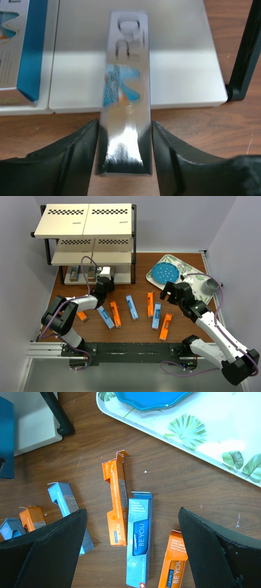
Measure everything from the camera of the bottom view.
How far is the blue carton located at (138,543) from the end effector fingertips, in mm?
159 mm
